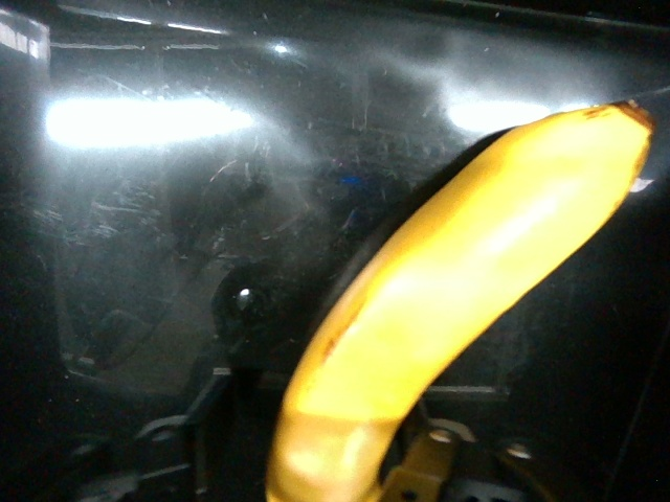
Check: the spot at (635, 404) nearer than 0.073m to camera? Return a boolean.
false
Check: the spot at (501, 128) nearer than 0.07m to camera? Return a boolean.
false
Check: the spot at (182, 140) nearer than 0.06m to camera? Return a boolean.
false
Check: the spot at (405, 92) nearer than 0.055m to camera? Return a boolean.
false
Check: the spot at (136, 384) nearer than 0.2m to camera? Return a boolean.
true
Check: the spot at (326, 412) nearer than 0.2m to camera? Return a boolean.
true
